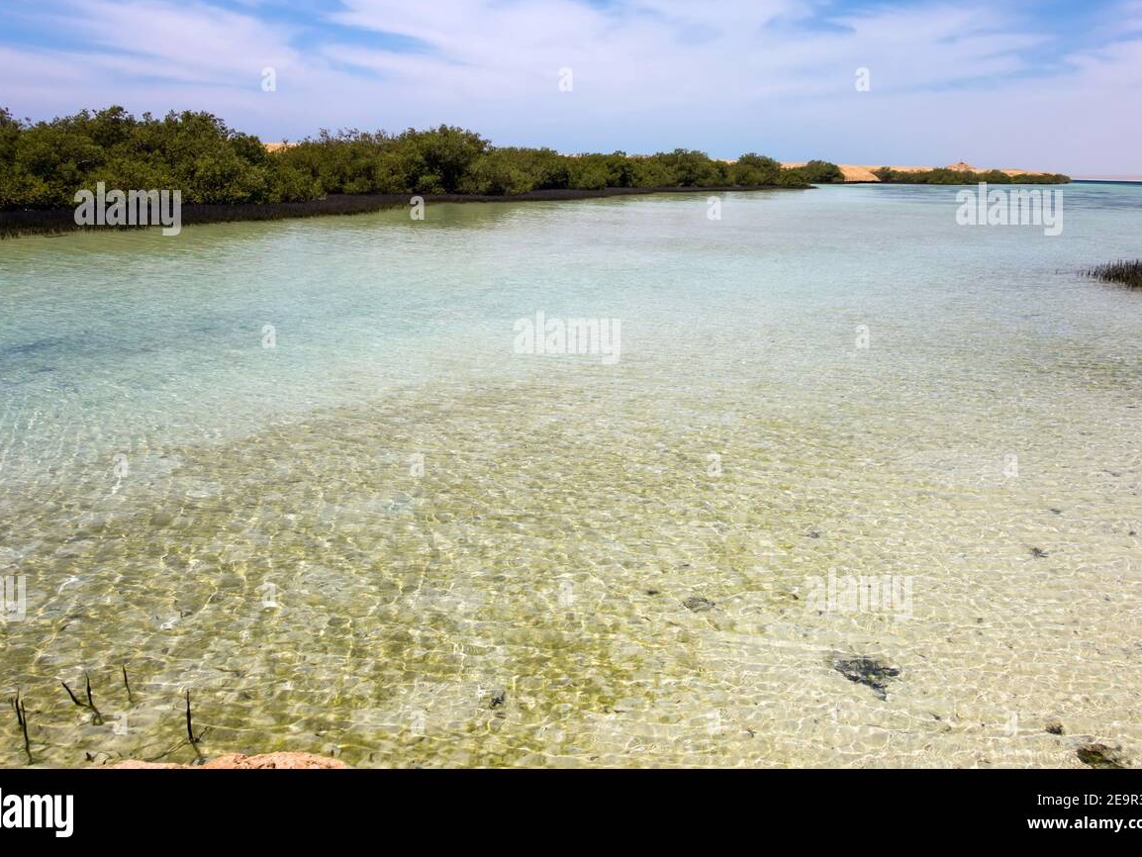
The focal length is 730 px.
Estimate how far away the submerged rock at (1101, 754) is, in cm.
452.7
